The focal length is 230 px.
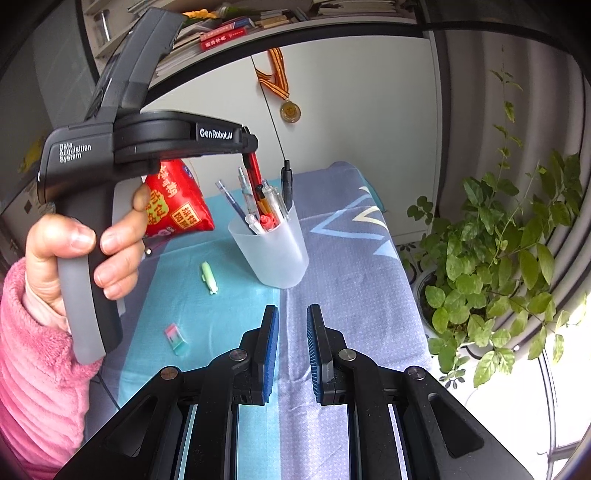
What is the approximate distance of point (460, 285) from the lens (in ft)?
1.05

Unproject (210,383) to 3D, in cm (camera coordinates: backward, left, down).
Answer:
(-6.1, 2.7, 4.2)

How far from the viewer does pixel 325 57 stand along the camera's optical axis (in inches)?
16.83

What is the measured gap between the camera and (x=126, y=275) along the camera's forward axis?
0.11 m

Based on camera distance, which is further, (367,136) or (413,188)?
(413,188)

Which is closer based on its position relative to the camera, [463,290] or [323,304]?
[323,304]

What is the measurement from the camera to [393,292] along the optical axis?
23.4cm

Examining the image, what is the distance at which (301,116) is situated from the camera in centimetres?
55.3

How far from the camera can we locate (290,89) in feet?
1.63

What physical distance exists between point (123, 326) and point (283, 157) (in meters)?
0.60

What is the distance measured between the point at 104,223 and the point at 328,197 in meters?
0.35

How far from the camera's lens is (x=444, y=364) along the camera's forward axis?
34.5 cm

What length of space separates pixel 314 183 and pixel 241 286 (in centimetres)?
25.1

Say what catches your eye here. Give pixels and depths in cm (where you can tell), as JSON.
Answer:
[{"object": "cup", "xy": [273, 251], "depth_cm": 23.1}, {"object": "pink-and-green eraser", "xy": [175, 338], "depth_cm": 25.1}, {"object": "leafy potted plant", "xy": [491, 243]}, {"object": "light green eraser", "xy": [209, 277], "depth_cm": 31.2}, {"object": "red pen", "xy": [252, 174], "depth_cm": 20.4}]

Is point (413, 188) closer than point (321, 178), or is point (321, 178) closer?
point (321, 178)

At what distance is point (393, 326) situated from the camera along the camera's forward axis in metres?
0.21

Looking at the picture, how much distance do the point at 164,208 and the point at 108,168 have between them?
0.34 meters

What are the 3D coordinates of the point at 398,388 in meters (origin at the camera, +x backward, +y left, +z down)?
(-0.062, -0.036, 0.047)
